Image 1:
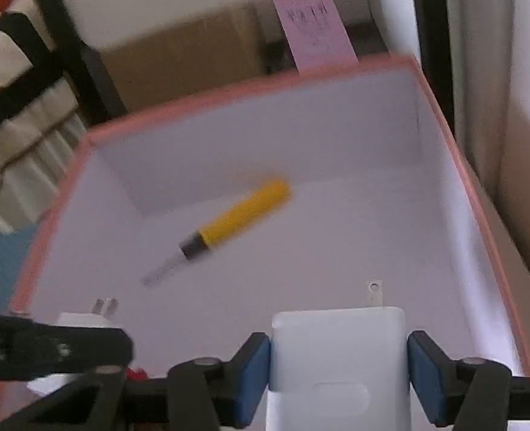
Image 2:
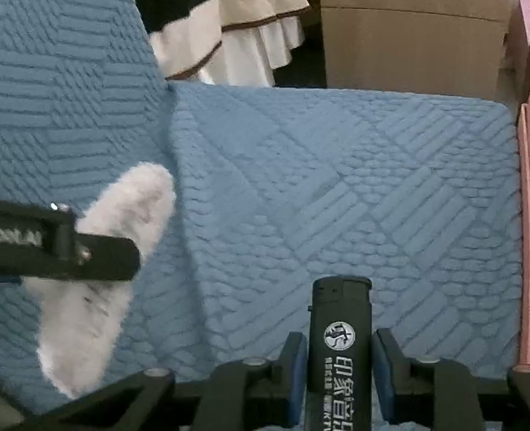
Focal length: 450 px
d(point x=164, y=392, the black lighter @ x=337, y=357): 7.0 cm
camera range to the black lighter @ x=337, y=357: 13.6 cm
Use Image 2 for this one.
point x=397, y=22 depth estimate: 88.0 cm
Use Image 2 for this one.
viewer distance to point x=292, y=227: 31.8 cm
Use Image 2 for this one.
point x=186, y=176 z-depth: 36.5 cm
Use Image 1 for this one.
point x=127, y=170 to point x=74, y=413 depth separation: 34.3 cm
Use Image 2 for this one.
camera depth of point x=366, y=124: 38.1 cm
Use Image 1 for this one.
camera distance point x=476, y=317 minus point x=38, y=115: -61.2 cm
